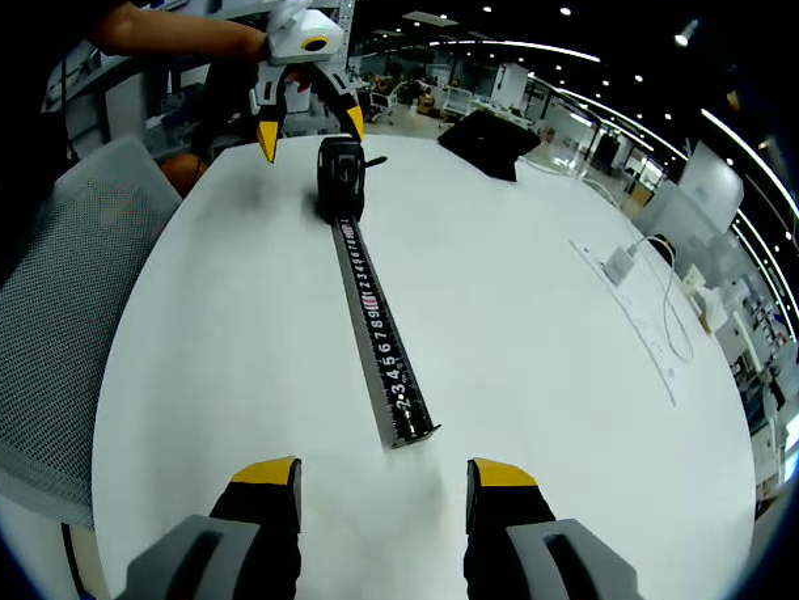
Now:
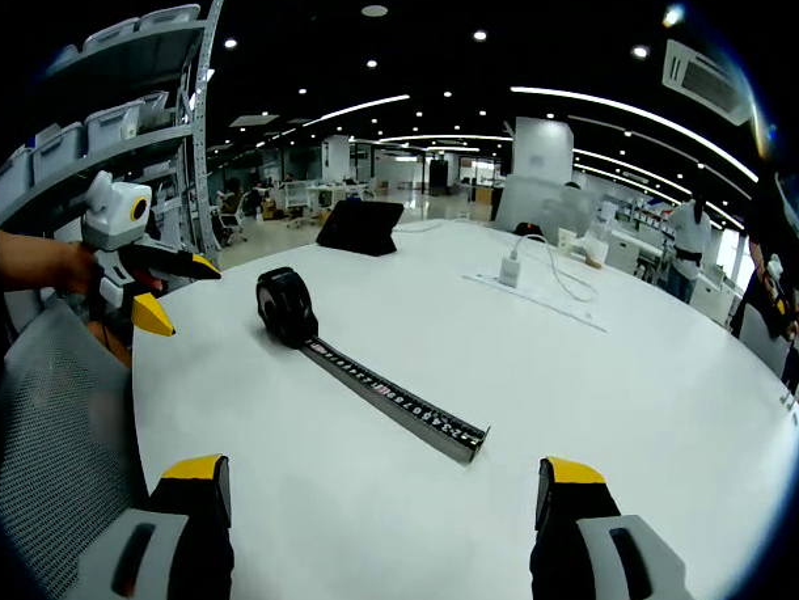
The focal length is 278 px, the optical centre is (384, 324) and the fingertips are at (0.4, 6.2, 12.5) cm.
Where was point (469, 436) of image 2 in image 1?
[413, 418]
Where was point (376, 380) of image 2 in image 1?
[374, 290]
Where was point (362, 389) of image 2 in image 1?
[353, 293]
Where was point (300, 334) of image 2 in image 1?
[338, 209]
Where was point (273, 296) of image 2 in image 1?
[324, 161]
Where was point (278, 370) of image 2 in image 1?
[297, 237]
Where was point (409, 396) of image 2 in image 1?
[390, 326]
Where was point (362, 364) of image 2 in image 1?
[374, 267]
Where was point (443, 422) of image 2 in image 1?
[400, 380]
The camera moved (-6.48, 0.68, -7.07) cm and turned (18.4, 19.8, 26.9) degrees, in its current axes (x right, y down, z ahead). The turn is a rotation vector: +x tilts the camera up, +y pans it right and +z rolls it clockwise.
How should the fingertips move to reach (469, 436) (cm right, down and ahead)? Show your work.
In image 1: (413, 418)
Lens distortion: too large to triangulate
Estimated depth ≈ 19.9 cm
Right of the camera ≈ 6.7 cm
Down from the camera ≈ 8.8 cm
From the fingertips = (right, down, depth) − fingertips = (6.7, 8.8, 19.9) − (0.4, 6.2, 12.5) = (6.3, 2.6, 7.4) cm
Between the fingers? no
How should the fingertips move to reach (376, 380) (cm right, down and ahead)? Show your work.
In image 1: (374, 290)
Lens distortion: small
Corrected for the turn = (374, 290) rotated by (-18.4, -19.8, -26.9) degrees = (280, 412)
Shift in x = 280 − 376 = -96 px
Pixels from centre = 280 − 384 = -104 px
Depth = (focal length × move right − pixels from centre × move ahead) ÷ shift = (278 × (-6.48) − (-104) × (-7.07)) ÷ (-96) = (-1801.44 − 735.28) ÷ (-96) = -2536.72 ÷ (-96) = 26.4 cm
Right of the camera = (x − centre x) × depth ÷ focal length = (376 − 384) × 26.4 ÷ 278 = -0.8 cm
Down from the camera = (y − centre y) × depth ÷ focal length = (380 − 324) × 26.4 ÷ 278 = 5.3 cm
From the fingertips = (right, down, depth) − fingertips = (-0.8, 5.3, 26.4) − (0.4, 6.2, 12.5) = (-1.2, -0.9, 13.9) cm
Between the fingers? no
